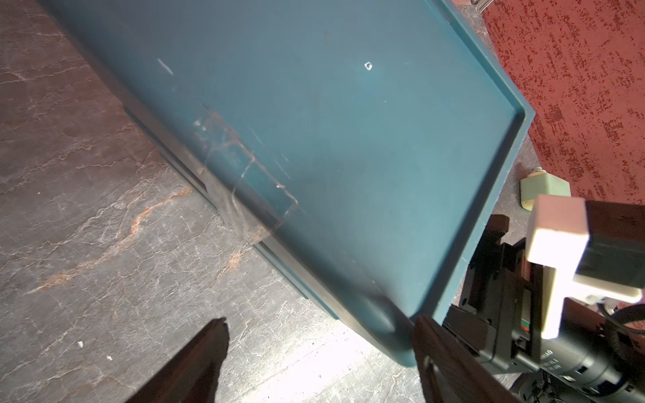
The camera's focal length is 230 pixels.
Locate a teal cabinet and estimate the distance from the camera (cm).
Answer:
(348, 139), 11 cm
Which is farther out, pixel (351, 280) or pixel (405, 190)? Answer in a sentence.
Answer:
I think pixel (405, 190).
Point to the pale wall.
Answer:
There isn't a pale wall in this view.
